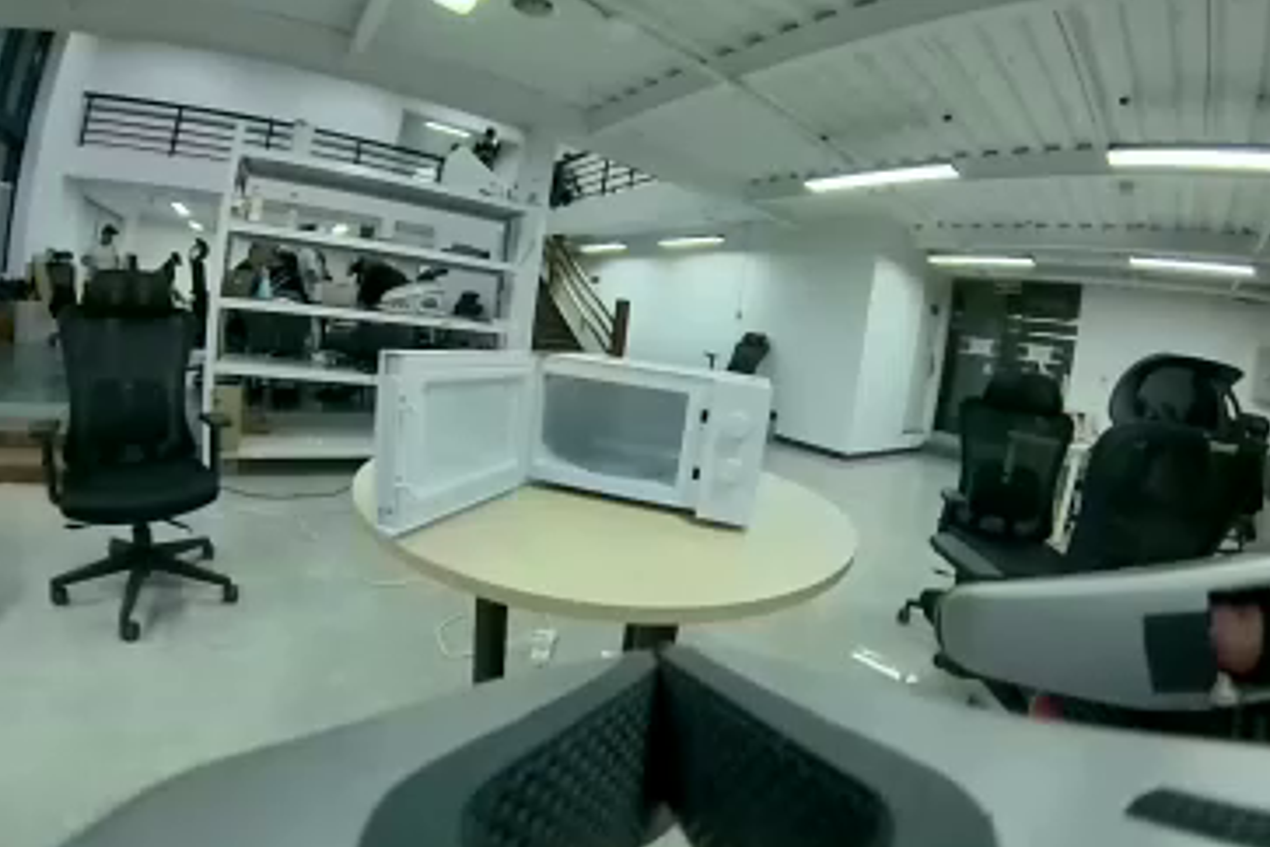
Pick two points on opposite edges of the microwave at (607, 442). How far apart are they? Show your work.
Physical size ≈ 58.6 cm
Opposite edges: (376, 442), (764, 442)
Apparent size = 764 − 376 = 388 px
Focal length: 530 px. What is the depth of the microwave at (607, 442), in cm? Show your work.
Depth = focal length × physical size / apparent size = 530 × 58.6 / 388 = 80.0 cm
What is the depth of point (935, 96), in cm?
296.1
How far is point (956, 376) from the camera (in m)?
5.586
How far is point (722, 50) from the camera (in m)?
2.941
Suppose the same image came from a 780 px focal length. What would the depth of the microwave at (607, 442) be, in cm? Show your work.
Depth = focal length × physical size / apparent size = 780 × 58.6 / 388 = 117.8 cm
